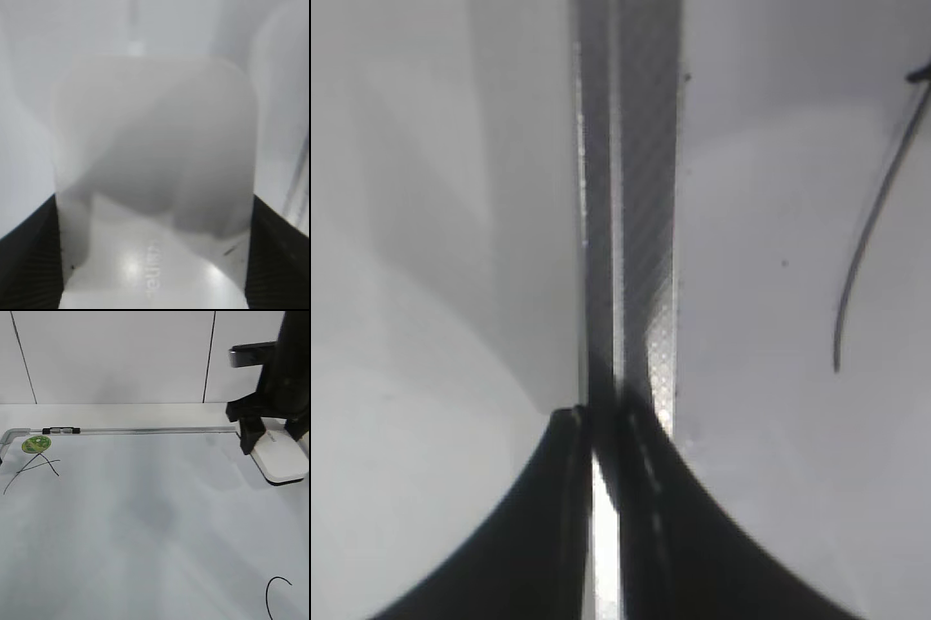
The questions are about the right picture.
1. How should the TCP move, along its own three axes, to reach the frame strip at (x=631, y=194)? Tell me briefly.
The fingertips need to go 3 millimeters to the right, 55 millimeters up and 7 millimeters back.
